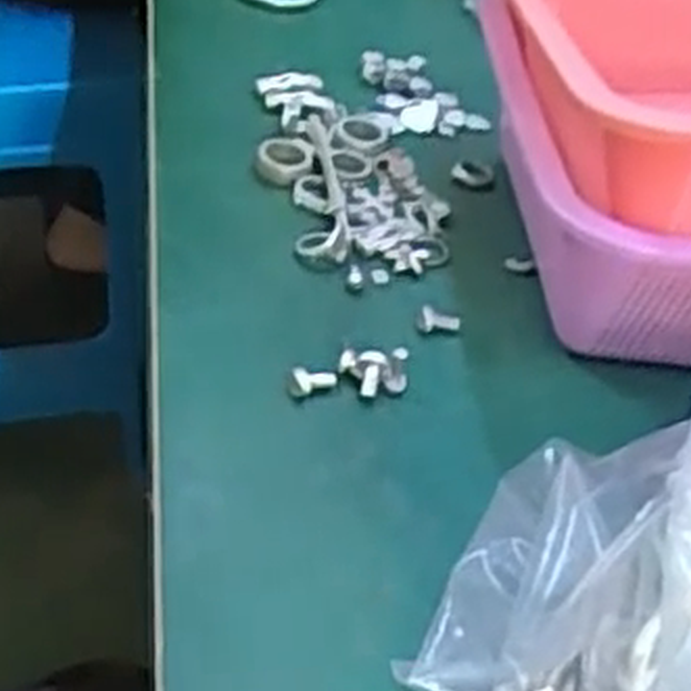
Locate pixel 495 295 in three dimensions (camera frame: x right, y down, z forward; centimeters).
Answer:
(6.4, -2.2, 54.5)

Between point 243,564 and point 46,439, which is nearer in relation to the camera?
point 243,564

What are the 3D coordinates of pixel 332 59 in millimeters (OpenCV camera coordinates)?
(-8, -156, 677)

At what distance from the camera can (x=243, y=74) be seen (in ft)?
2.135

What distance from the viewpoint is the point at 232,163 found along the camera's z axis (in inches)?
22.96

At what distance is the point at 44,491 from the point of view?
1.283 meters

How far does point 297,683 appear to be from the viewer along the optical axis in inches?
14.56

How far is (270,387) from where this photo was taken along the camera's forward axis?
466 mm

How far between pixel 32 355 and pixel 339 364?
0.817 metres

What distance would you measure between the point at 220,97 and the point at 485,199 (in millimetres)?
149

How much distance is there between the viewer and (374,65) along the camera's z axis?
0.680m

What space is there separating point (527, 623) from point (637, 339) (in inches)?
6.32

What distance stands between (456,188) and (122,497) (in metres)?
0.787

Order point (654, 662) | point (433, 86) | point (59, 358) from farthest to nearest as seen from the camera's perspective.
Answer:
point (59, 358) → point (433, 86) → point (654, 662)

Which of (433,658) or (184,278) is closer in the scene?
(433,658)

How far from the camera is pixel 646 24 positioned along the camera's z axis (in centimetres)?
63.0

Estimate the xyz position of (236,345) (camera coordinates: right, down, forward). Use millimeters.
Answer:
(-43, 0, 484)

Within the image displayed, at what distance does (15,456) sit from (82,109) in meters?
0.385

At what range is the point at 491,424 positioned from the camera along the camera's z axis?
0.476 meters

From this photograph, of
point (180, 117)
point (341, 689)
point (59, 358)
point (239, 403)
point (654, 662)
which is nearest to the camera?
point (654, 662)

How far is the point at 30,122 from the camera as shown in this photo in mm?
1094

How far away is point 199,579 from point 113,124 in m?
0.761

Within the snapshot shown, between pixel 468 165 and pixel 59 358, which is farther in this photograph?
pixel 59 358
